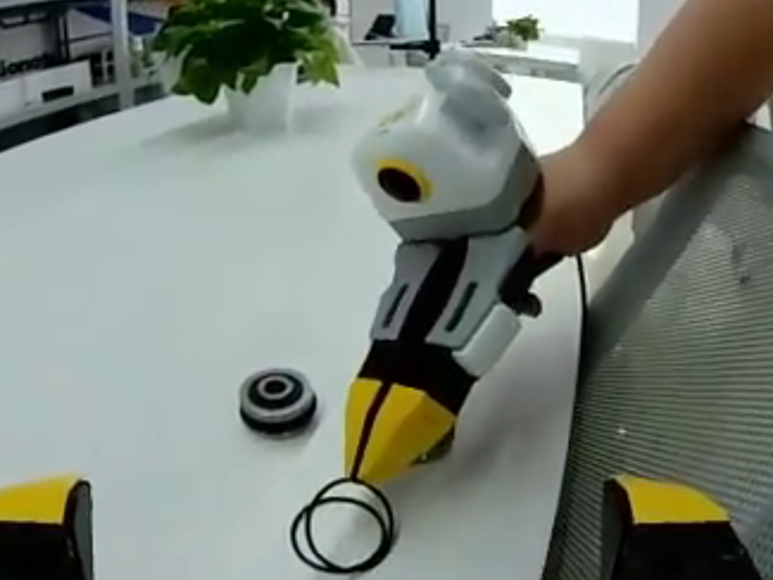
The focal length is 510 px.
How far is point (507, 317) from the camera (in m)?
0.211
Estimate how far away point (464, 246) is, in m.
0.251
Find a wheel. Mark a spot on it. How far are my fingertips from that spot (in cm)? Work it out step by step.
Where the fingertips would meet: pixel (383, 495), depth ≈ 11.6 cm
Wheel: pixel (277, 402), depth ≈ 26.2 cm
Ahead = object depth − fingertip depth = 26.2 − 11.6 = 14.6 cm
Right of the fingertips ≈ -5.3 cm
Down from the fingertips ≈ 1.9 cm
Straight-line distance = √(ahead² + right² + down²) = √(14.6² + (-5.3)² + 1.9²) = 15.6 cm
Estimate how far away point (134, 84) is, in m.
2.475
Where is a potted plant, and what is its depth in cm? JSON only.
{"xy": [241, 34], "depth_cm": 82.0}
